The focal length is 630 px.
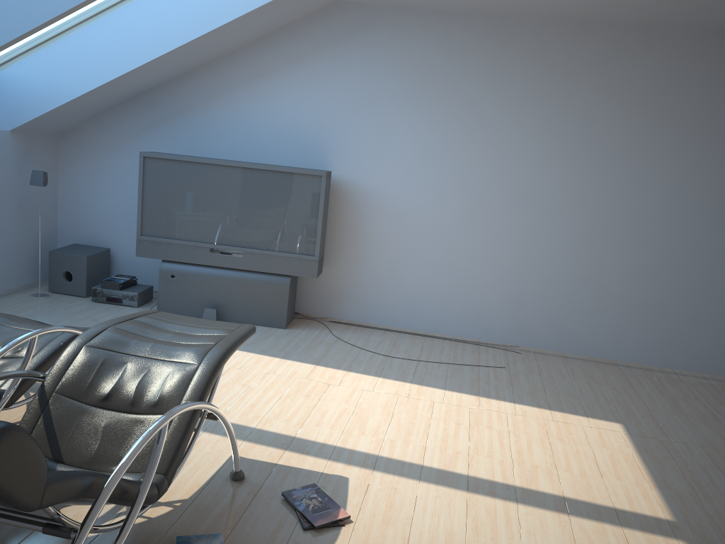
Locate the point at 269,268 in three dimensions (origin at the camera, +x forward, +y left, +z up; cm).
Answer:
(566, 84, 3)

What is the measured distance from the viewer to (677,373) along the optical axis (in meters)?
5.61

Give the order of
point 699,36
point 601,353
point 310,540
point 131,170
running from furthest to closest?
1. point 131,170
2. point 601,353
3. point 699,36
4. point 310,540

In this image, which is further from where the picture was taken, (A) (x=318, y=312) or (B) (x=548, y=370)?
(A) (x=318, y=312)

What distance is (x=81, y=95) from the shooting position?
17.9 feet

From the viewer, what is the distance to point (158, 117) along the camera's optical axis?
6.07 meters

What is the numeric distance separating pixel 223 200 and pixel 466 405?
280 centimetres

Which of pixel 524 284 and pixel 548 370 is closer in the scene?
pixel 548 370

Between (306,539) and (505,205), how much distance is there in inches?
147

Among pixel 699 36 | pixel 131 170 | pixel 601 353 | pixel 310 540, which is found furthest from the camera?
pixel 131 170

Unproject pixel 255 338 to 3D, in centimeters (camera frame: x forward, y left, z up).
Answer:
(534, 91, -57)

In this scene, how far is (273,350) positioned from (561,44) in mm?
3525

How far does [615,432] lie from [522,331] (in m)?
1.70

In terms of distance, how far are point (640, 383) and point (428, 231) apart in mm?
2216

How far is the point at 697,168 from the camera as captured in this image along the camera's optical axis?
5294 mm

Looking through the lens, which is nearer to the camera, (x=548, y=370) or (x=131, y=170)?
(x=548, y=370)

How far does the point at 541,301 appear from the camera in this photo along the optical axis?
5.71 metres

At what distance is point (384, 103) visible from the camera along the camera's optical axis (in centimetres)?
567

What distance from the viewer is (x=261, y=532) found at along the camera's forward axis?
2720mm

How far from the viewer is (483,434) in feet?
12.9

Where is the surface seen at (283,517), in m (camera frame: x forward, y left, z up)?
(2.85, 0.36, -1.11)

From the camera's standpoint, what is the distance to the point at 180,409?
2.32 metres

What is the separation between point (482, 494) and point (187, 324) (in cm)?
176
